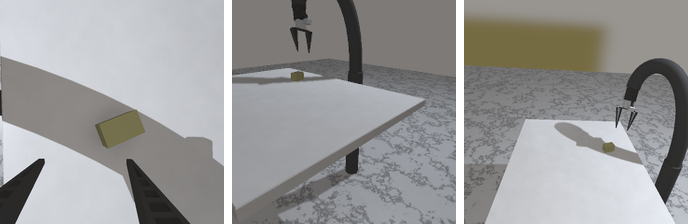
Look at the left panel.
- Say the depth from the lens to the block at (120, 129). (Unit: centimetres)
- 23.2 cm
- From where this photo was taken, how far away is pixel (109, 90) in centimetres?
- 27.5 cm
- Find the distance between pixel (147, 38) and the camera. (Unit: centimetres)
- 30.3 cm
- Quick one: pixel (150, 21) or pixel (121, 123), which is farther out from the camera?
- Pixel (150, 21)
